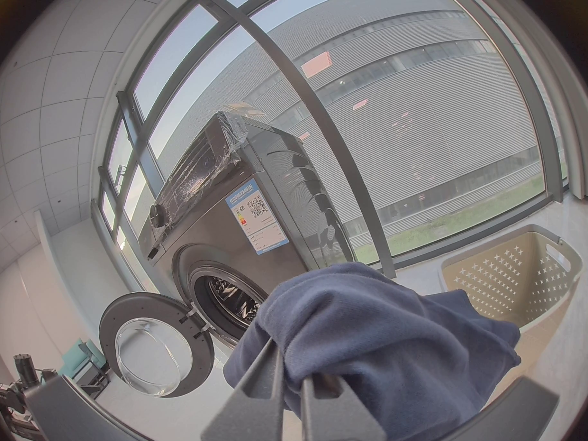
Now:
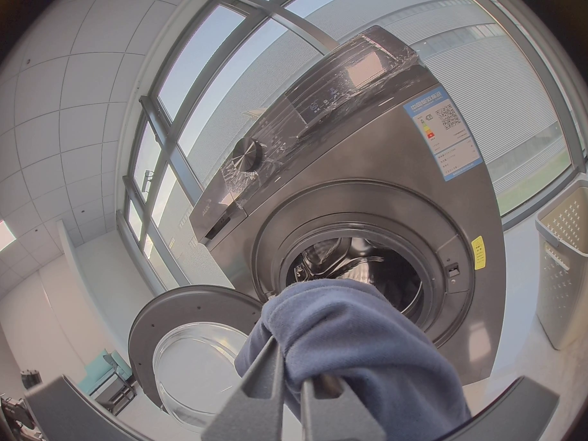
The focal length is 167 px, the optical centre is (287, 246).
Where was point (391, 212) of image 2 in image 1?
[234, 266]
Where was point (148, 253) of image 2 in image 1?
[121, 244]
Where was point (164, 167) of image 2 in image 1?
[134, 167]
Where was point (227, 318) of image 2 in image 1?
[161, 317]
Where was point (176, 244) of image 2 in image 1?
hidden
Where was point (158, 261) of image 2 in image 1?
[130, 253]
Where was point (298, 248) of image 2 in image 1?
[194, 277]
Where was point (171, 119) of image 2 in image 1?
[144, 118]
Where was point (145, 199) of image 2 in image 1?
[118, 192]
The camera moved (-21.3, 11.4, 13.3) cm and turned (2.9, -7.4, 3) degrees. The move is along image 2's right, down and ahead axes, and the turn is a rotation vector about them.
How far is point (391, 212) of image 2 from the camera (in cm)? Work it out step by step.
Match in image 1: (234, 266)
Lens distortion: too large to triangulate
Estimated depth ≈ 21.5 cm
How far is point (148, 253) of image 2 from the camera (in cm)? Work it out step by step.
Match in image 1: (121, 244)
Lens distortion: too large to triangulate
Estimated depth ≈ 279.4 cm
